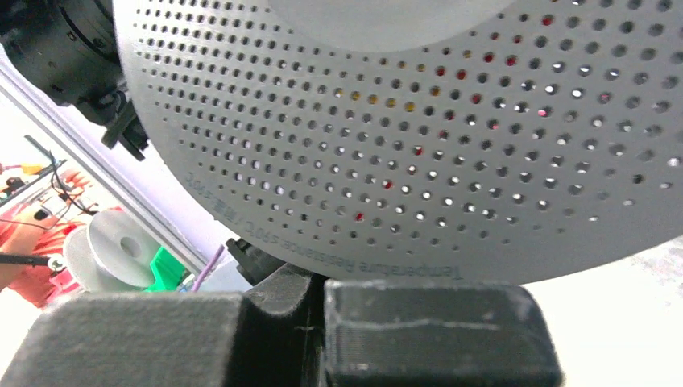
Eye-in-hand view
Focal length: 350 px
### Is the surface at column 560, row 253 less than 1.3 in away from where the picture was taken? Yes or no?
no

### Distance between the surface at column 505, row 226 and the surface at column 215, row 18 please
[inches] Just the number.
3.7

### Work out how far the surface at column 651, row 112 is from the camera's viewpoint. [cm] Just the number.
6.6

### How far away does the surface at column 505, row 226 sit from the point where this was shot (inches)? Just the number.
3.0

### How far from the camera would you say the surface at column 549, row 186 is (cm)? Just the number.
7.2

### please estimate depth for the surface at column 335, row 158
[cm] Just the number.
8.6

